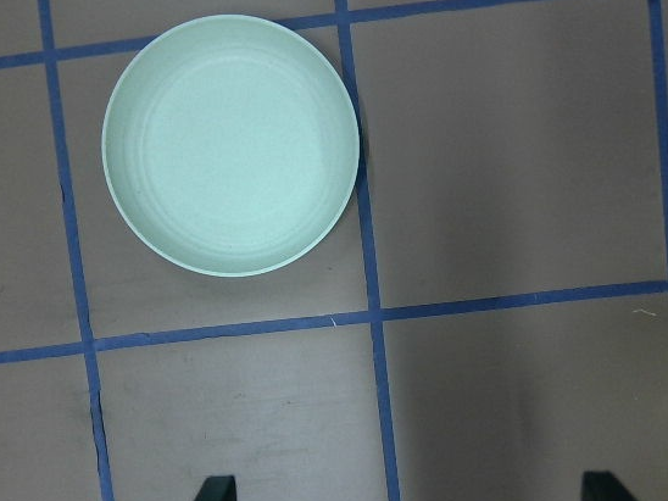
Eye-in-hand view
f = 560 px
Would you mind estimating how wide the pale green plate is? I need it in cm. 19.9 cm
